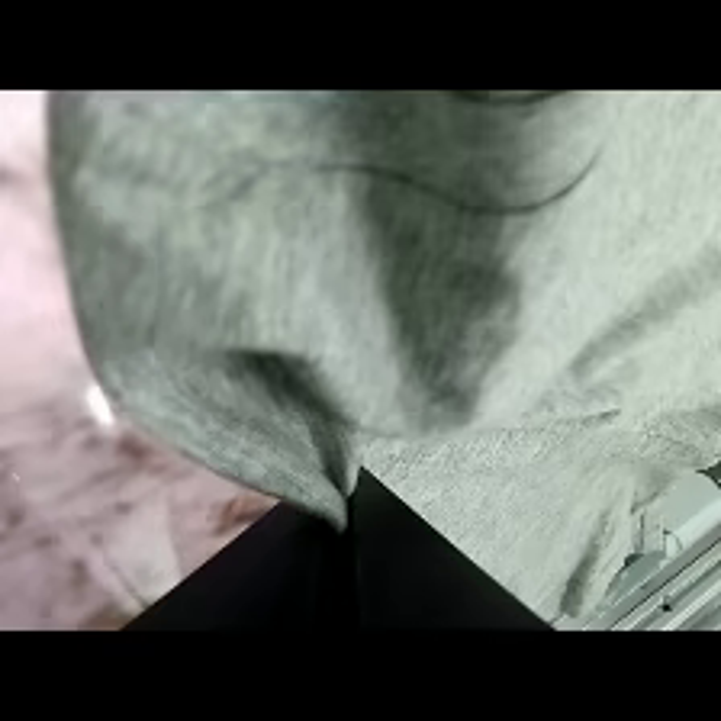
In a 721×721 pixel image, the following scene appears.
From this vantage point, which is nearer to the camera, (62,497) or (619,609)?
(62,497)

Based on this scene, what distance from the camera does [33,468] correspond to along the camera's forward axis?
13.3 centimetres

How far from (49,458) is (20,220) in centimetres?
4.6

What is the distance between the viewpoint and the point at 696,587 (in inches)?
19.43

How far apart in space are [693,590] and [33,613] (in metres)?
0.469

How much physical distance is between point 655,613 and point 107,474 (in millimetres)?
433

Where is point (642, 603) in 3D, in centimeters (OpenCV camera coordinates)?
(18.3, 13.9, 46.3)

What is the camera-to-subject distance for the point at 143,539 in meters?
0.158

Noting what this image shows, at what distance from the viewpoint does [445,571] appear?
12.1cm

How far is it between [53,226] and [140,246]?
1.4 cm

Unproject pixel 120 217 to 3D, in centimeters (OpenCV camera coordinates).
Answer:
(-3.1, -2.3, 11.2)

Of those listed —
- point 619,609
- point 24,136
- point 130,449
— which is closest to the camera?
point 24,136

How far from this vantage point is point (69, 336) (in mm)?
119

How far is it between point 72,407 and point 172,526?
42 millimetres

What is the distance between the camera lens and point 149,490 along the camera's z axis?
0.492 ft

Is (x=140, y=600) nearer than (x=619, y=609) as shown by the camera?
Yes

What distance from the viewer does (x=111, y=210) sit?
111 millimetres

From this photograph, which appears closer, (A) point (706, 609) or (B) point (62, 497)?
(B) point (62, 497)

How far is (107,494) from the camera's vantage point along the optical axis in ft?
0.477

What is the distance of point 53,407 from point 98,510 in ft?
0.095

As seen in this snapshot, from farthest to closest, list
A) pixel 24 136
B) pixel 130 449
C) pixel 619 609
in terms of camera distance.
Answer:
1. pixel 619 609
2. pixel 130 449
3. pixel 24 136

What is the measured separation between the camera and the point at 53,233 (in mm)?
108

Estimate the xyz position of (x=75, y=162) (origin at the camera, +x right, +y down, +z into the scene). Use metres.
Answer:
(-0.035, -0.028, 0.104)
